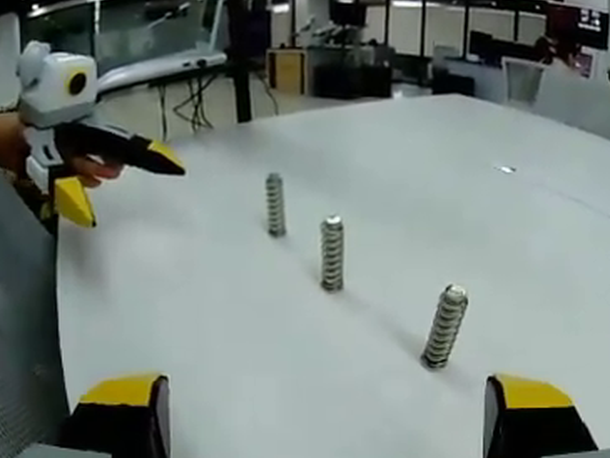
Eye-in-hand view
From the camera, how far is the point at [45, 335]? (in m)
~0.245 m
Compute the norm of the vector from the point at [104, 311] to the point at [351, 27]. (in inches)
~240.8 in
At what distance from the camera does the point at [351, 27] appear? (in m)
~5.223 m
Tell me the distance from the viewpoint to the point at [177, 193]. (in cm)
~43.6 cm
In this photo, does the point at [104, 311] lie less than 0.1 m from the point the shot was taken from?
no
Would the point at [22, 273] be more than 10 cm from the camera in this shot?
yes
